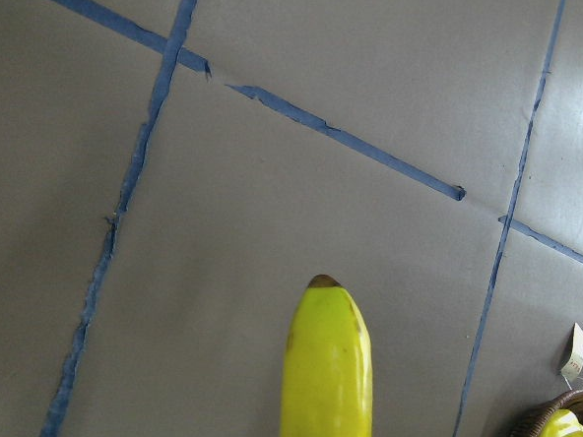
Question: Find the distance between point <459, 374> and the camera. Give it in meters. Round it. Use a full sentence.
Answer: From where the picture was taken, point <459, 374> is about 0.48 m away.

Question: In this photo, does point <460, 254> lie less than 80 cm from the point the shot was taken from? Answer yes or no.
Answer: Yes.

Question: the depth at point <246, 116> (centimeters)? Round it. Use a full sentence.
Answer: The camera is separated from point <246, 116> by 31 cm.

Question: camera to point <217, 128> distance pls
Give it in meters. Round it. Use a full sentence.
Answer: Seen from the camera, point <217, 128> lies at a depth of 0.30 m.

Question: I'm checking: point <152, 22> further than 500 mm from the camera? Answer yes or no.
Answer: No.

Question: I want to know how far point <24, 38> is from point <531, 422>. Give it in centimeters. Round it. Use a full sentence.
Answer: Going straight from point <24, 38> to point <531, 422> covers 59 cm.

